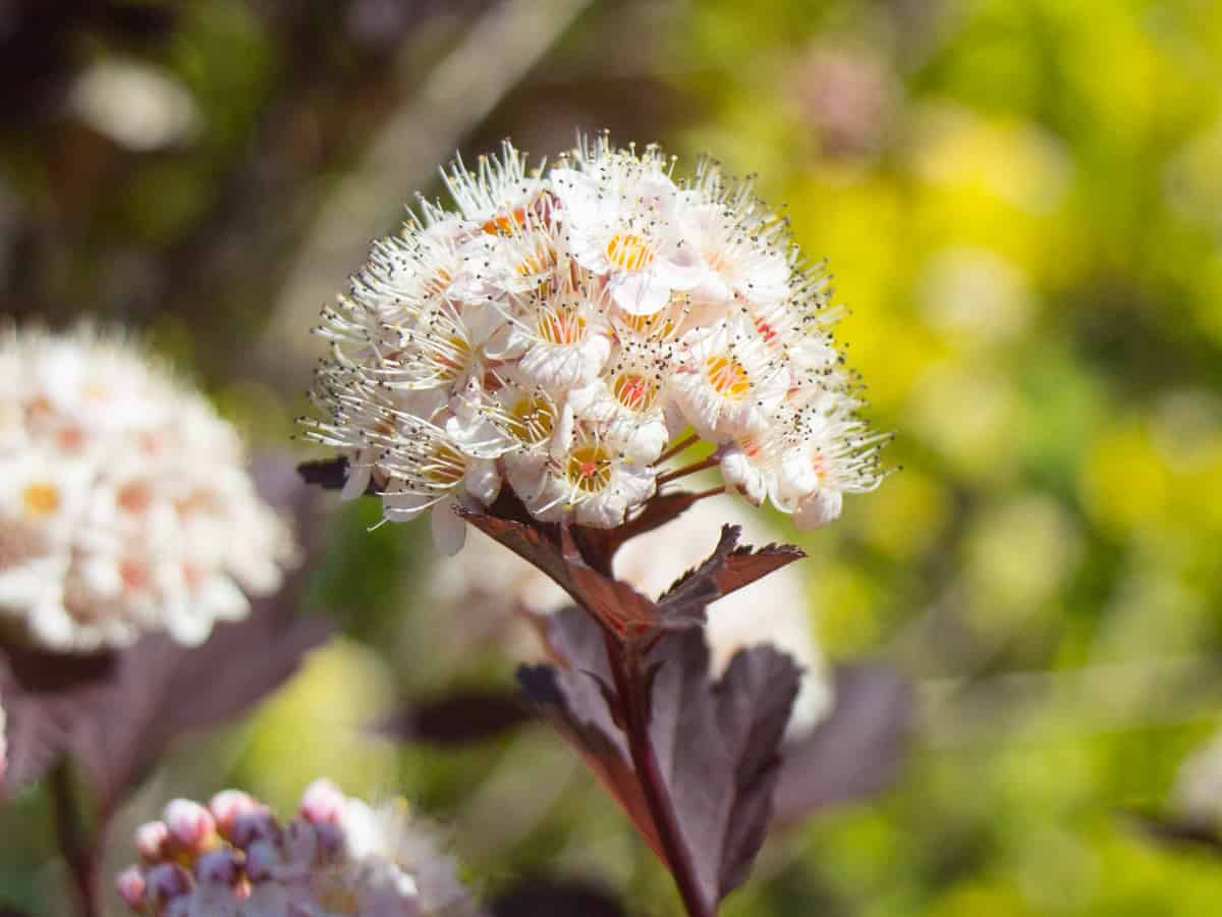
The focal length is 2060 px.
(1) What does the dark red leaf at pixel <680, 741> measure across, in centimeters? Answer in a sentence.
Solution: The dark red leaf at pixel <680, 741> measures 2.6 centimeters across.
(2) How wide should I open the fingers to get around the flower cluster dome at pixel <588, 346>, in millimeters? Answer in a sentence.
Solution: The real width of the flower cluster dome at pixel <588, 346> is roughly 42 millimeters.
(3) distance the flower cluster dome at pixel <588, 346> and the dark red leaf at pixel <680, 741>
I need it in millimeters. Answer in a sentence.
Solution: A string stretched from the flower cluster dome at pixel <588, 346> to the dark red leaf at pixel <680, 741> would measure 40 millimeters.
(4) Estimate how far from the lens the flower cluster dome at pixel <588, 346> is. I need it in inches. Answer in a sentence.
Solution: Along the camera's viewing axis, the flower cluster dome at pixel <588, 346> is 6.5 inches out.
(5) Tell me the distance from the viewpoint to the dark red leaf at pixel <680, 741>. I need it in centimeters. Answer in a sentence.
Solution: The camera is separated from the dark red leaf at pixel <680, 741> by 18.5 centimeters.
